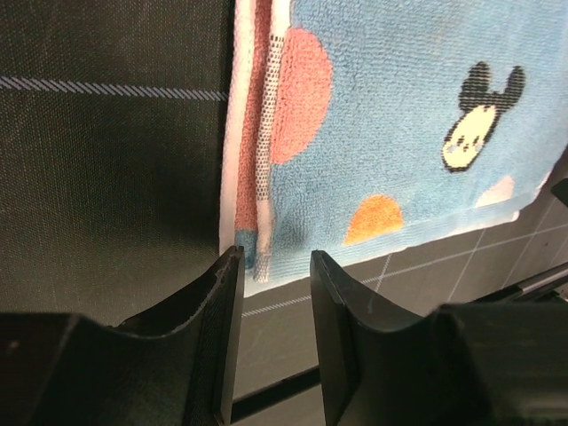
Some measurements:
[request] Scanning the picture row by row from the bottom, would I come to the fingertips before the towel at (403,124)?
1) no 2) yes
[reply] 2
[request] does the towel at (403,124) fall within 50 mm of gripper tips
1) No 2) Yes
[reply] 1
